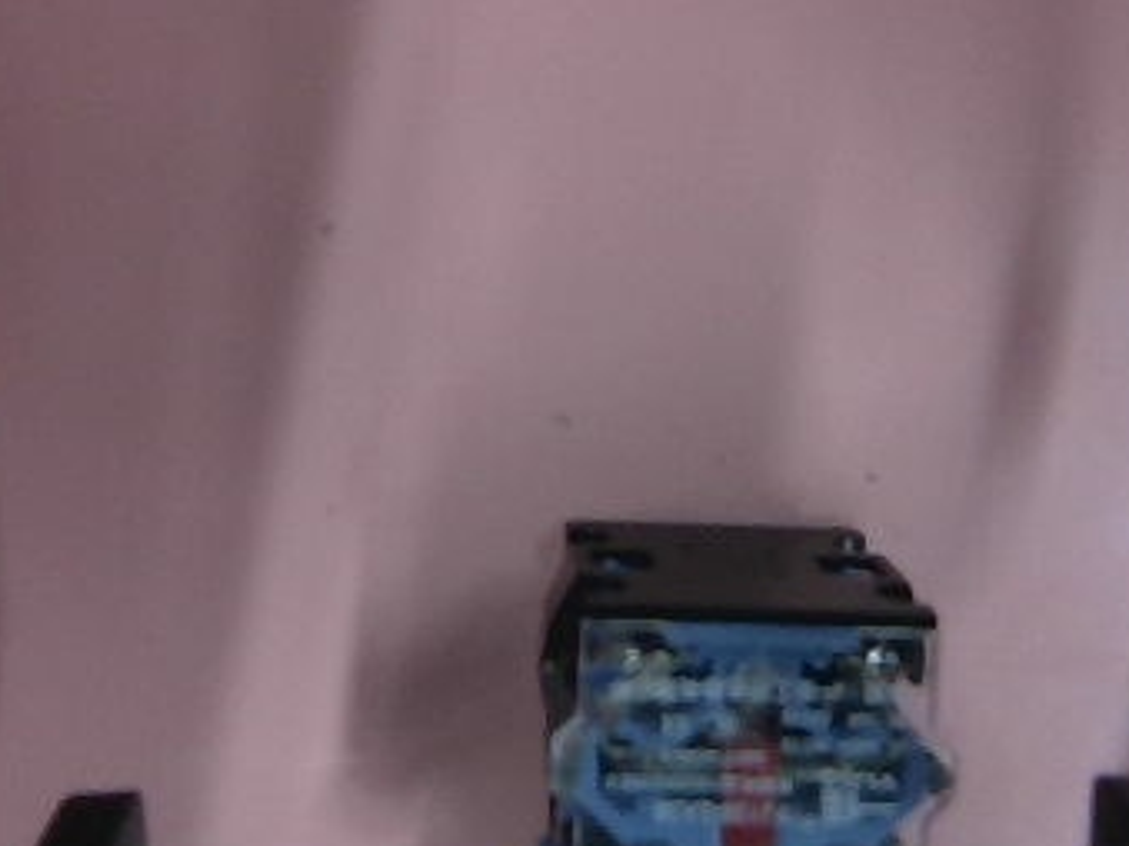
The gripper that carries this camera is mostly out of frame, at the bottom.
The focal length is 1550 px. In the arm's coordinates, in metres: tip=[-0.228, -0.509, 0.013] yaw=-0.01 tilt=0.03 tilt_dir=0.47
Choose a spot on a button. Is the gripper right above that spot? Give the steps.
Button: pixel (751, 794)
Going straight down, the gripper lands at: (608, 818)
Gap right in the picture ≈ 0.012 m
Gap up in the picture ≈ 0.010 m
Picture right, in the arm's axes = (cos(yaw), sin(yaw)) = (cos(-0.01), sin(-0.01)) = (1.000, -0.010)
Picture up, in the arm's axes = (-sin(yaw), cos(yaw)) = (0.010, 1.000)
Move = gap right × picture right + gap up × picture up = 0.012 × (1.000, -0.010) + 0.010 × (0.010, 1.000) = (0.012, 0.010) m
New position = tip + move = (-0.228, -0.509) + (0.012, 0.010) = (-0.216, -0.499) m
Length of the move = √(0.012² + 0.010²) = 0.016 m
Lined up (within 0.02 m)? 0.016 < 0.02, so yes
